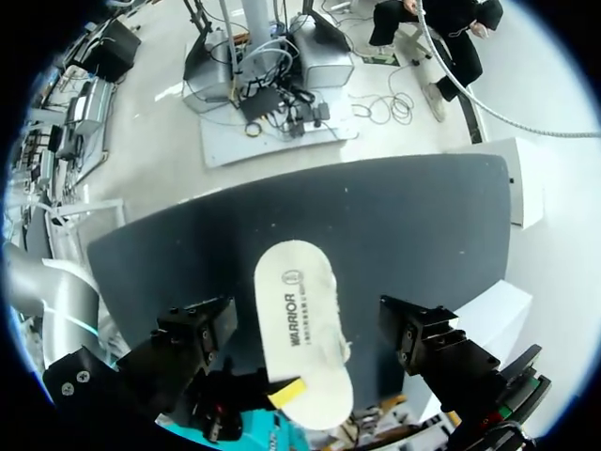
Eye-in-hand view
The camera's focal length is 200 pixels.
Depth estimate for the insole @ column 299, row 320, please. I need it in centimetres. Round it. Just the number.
16
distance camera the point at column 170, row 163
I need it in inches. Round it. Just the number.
37
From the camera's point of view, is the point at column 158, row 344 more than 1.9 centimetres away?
Yes.
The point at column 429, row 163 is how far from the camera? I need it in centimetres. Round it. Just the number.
30
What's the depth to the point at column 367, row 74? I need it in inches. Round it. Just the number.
37
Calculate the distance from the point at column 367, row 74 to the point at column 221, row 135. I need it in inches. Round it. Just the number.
38
